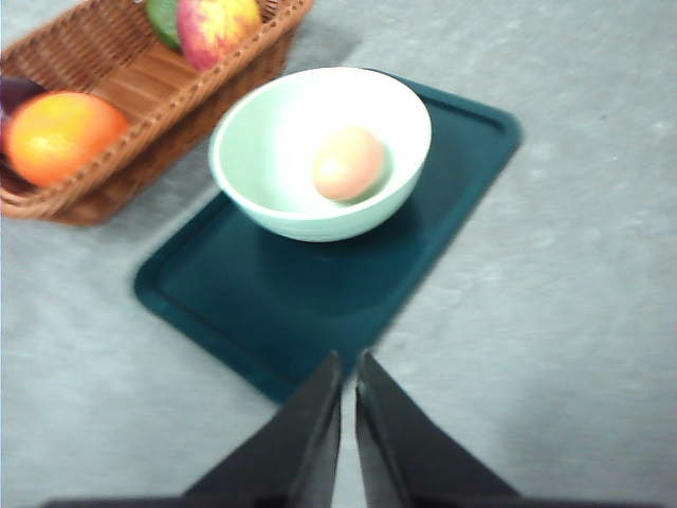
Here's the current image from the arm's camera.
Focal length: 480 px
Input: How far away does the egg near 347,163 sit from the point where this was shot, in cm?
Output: It's roughly 30.5 cm from the lens.
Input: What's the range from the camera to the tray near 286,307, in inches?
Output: Estimated at 11.7 in.
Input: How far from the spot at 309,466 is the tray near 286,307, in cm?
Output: 22.4 cm
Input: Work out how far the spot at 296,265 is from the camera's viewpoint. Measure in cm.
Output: I'd estimate 31.4 cm.
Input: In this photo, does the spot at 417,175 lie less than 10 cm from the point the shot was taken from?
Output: no
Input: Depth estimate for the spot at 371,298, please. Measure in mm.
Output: It's about 293 mm away.
